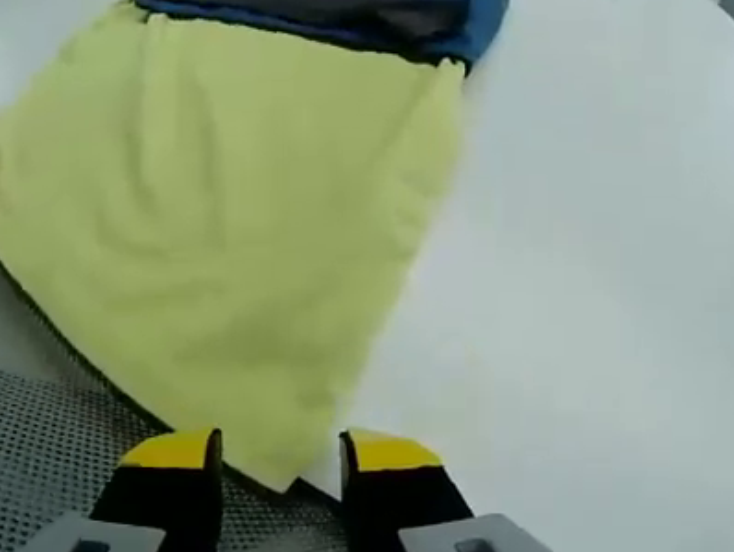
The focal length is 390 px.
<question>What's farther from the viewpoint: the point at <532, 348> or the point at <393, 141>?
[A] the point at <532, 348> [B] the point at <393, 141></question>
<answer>[B]</answer>
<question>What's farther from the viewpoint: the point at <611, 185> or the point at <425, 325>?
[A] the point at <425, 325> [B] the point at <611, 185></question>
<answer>[B]</answer>
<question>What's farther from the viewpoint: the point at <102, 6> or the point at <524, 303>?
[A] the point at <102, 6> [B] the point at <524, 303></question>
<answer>[A]</answer>
